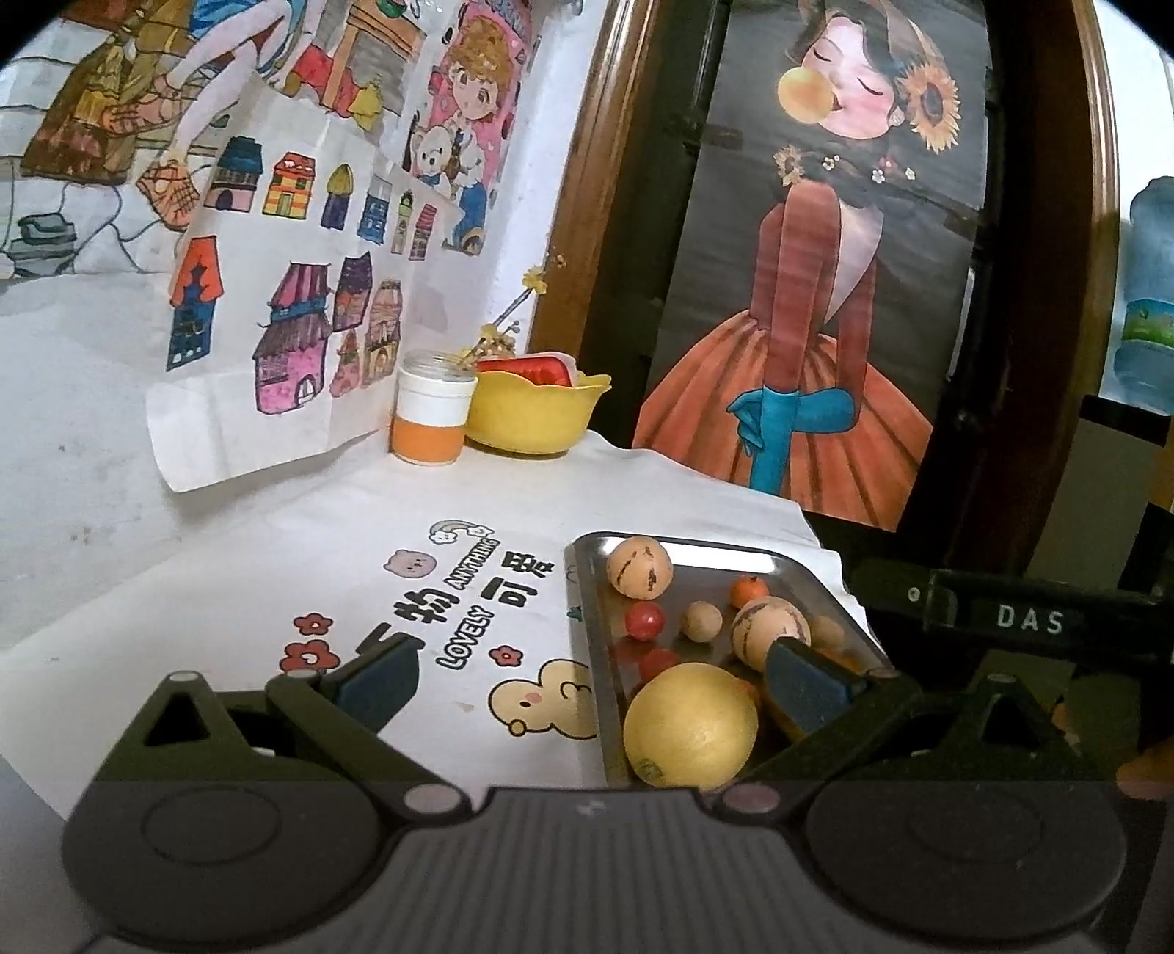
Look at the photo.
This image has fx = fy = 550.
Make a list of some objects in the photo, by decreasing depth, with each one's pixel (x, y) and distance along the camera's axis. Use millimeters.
1. woman painting poster: [785, 397]; 961 mm
2. yellow round fruit: [805, 94]; 757 mm
3. yellow plastic basin: [508, 412]; 590 mm
4. yellow flower sprig: [496, 340]; 581 mm
5. white and orange jar: [431, 413]; 521 mm
6. metal tray: [704, 570]; 440 mm
7. small brown round fruit: [745, 589]; 380 mm
8. yellow round fruit: [640, 568]; 364 mm
9. small brown round fruit: [702, 621]; 330 mm
10. red cherry tomato: [643, 621]; 321 mm
11. yellow round fruit: [761, 621]; 305 mm
12. red cherry tomato: [654, 662]; 278 mm
13. yellow round fruit: [694, 724]; 198 mm

